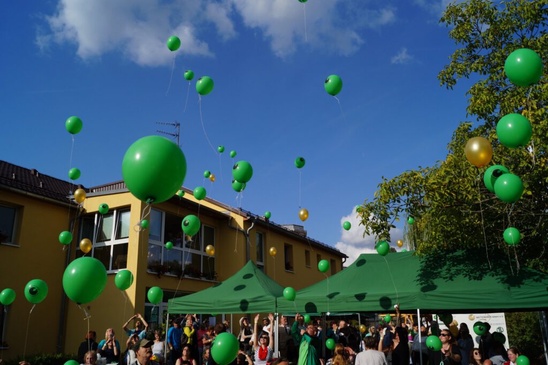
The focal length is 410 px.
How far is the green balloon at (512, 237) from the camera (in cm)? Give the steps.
Edges: (511, 227), (511, 245)
Physical span: about 28.1 cm
Span in the image = 245 - 227 = 18 px
Distance = focal length * physical span / span in the image = 410 * 28.1 / 18 = 640.1 cm
